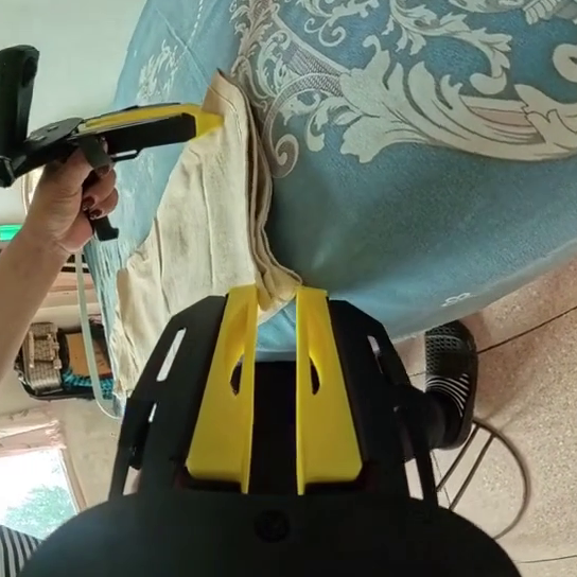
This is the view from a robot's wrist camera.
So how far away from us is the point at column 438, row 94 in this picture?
99 millimeters
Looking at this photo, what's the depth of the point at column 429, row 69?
100 millimeters
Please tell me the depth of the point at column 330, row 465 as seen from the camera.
60 millimeters
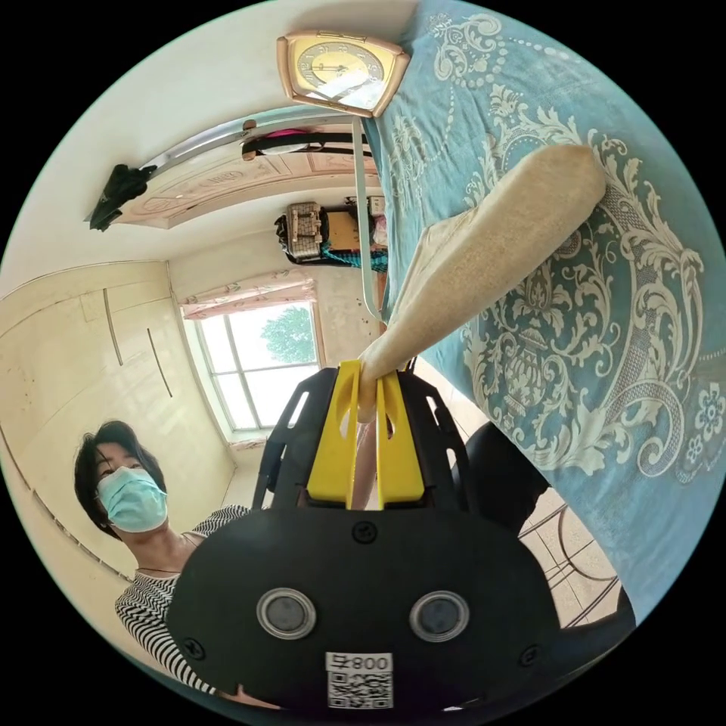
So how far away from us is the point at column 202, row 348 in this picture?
2795 millimeters
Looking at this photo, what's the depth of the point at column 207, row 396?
2930 millimeters
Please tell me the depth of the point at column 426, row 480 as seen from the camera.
62 millimeters
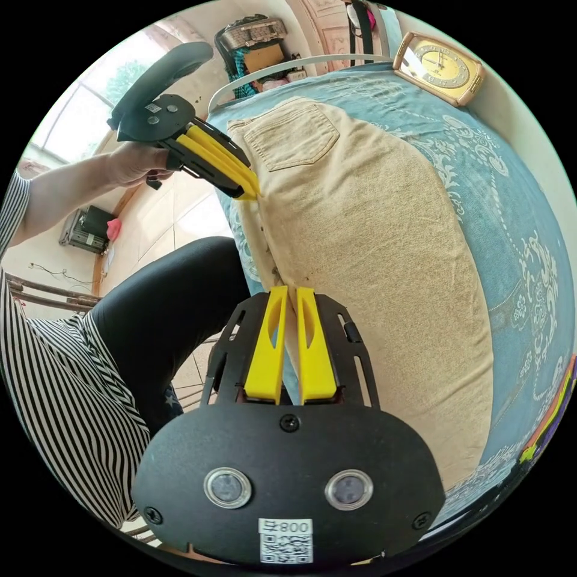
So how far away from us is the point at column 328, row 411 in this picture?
47 millimeters
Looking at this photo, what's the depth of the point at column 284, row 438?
40 millimeters
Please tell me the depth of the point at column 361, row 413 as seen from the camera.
46 millimeters
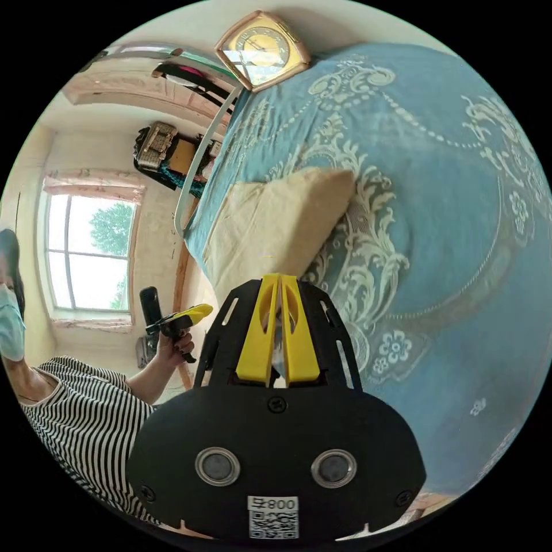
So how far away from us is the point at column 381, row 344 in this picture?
143 millimeters
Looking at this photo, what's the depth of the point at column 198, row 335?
1912 millimeters
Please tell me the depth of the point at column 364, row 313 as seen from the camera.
160 millimeters
